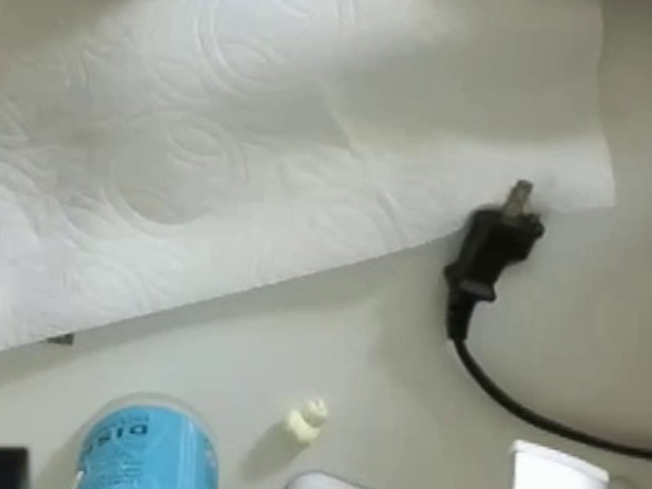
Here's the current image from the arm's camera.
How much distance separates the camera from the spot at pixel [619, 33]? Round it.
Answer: 50 centimeters from the camera.
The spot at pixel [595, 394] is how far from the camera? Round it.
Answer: Close to 54 centimeters.
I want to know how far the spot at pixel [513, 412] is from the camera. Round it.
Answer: That's 54 centimeters.
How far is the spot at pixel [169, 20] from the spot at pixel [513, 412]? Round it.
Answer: About 22 centimeters apart.
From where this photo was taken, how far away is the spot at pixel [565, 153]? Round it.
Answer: I'd estimate 50 centimeters.
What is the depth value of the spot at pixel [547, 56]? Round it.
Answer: The camera is 49 centimeters from the spot at pixel [547, 56].
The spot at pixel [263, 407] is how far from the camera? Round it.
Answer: I'd say 53 centimeters.
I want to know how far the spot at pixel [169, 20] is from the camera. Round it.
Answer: The depth is 47 centimeters.
